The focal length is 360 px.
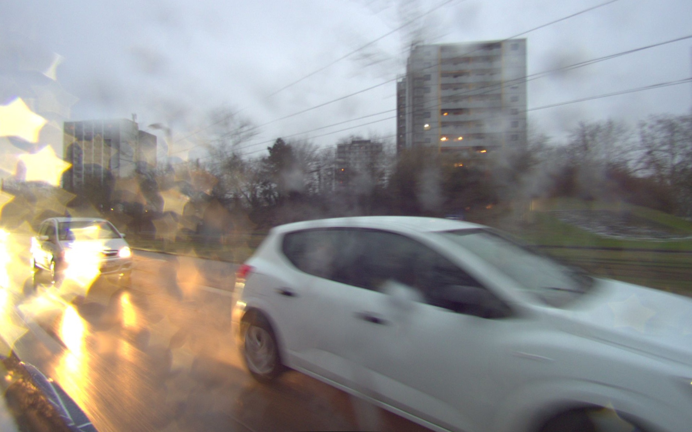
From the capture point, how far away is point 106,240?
10.1 metres

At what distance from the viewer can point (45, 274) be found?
885cm

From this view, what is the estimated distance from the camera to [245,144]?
47.1 ft

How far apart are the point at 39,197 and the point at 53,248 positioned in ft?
141

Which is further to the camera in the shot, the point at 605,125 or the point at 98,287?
the point at 605,125

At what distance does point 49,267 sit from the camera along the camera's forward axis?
8.98 m

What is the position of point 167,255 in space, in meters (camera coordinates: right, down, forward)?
(-7.82, 1.76, 16.22)

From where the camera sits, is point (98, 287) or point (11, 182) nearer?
point (98, 287)

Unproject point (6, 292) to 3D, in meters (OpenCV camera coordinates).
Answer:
(-7.29, 1.65, 7.84)

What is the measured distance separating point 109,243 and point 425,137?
8.85 m

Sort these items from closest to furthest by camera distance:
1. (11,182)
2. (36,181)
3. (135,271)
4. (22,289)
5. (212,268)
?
(22,289)
(135,271)
(212,268)
(36,181)
(11,182)

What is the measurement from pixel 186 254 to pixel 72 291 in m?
6.05

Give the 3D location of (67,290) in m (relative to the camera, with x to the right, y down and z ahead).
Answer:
(-6.94, 1.88, 9.14)

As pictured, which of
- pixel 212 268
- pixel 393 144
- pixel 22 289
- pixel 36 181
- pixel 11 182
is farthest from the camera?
pixel 11 182

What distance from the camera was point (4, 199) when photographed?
5409 centimetres

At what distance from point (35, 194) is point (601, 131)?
83234mm

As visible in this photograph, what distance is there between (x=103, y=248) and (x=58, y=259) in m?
0.97

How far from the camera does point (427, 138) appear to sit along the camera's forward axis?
8.93m

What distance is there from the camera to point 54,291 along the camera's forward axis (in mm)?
8903

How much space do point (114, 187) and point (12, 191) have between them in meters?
14.3

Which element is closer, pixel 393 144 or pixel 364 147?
pixel 393 144

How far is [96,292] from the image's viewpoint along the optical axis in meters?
9.43

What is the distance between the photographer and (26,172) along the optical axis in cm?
4130
